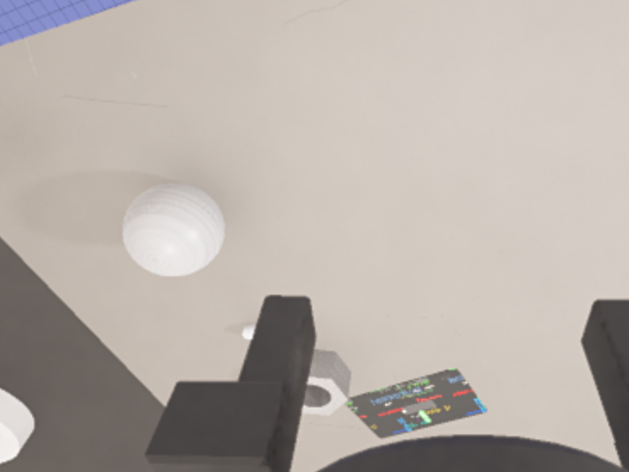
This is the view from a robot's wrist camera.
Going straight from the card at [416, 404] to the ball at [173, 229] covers 211 mm.
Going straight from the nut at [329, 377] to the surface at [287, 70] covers 181 mm.
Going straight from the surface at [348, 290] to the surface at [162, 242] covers 105 mm.
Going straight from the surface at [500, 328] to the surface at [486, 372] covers 43 mm.
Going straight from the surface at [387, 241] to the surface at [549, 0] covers 133 mm.
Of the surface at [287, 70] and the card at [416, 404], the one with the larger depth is the card at [416, 404].
